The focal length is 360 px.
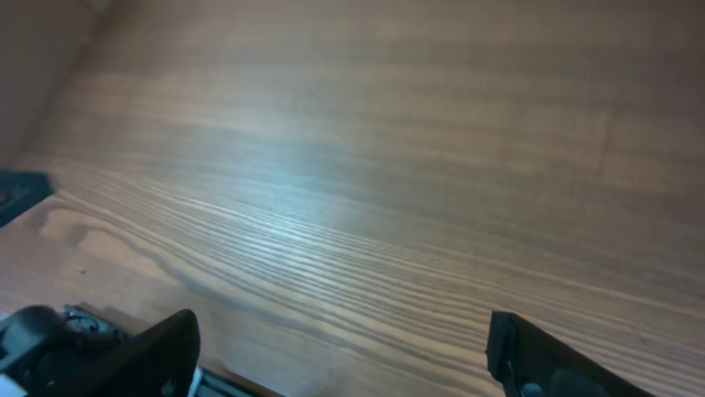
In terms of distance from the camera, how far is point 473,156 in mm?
470

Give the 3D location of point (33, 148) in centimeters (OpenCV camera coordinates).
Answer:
(-70.1, -10.9, 78.6)

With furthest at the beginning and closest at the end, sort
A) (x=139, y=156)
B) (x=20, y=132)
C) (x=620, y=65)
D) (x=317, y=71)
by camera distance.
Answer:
(x=20, y=132) → (x=139, y=156) → (x=317, y=71) → (x=620, y=65)

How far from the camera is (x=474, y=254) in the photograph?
42.4 cm

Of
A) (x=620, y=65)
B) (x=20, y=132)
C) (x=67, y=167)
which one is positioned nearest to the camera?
(x=620, y=65)

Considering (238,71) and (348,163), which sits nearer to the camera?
(348,163)

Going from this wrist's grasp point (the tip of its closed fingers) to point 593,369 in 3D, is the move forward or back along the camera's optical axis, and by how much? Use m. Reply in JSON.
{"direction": "back", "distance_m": 0.031}

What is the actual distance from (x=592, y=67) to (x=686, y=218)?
21.7cm

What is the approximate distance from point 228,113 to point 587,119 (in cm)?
55.2

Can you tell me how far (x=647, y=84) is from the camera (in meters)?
0.436

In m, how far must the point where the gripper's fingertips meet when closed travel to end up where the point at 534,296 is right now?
0.366

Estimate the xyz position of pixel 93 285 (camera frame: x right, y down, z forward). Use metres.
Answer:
(-0.425, 0.146, 0.587)

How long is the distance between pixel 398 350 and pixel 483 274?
132 millimetres

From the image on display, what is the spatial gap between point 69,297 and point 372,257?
524 mm

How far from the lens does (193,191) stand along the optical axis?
1.952 feet

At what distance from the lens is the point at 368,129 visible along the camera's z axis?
534mm

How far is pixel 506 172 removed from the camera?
1.472 feet

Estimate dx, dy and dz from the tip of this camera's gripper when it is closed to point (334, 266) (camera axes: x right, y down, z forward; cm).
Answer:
(-1.9, 5.6, 37.7)

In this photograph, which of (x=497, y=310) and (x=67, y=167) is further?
(x=67, y=167)

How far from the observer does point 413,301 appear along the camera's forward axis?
0.426 m

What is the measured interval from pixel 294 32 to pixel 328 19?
6.9 centimetres

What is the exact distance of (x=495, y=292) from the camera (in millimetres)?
403

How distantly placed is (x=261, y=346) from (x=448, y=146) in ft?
1.190

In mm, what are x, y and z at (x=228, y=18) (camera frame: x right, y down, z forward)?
(-252, -374, 742)

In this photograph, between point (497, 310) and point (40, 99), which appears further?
point (40, 99)

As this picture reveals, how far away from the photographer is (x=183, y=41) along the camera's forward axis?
761mm

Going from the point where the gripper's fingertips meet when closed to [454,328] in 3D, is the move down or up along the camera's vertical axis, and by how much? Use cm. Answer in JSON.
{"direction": "down", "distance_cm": 11.3}
